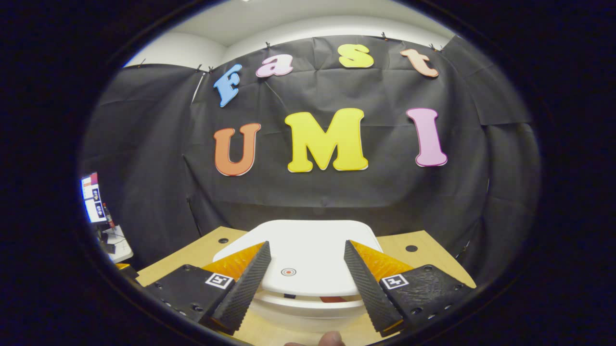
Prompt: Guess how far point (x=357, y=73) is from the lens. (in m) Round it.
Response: 0.56

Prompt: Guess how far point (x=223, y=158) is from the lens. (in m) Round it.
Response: 0.74

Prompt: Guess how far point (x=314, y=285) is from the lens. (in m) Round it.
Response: 0.10

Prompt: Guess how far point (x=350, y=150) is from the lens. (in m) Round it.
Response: 0.61

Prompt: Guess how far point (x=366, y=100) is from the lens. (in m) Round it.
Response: 0.57

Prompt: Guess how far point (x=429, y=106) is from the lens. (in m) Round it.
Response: 0.46

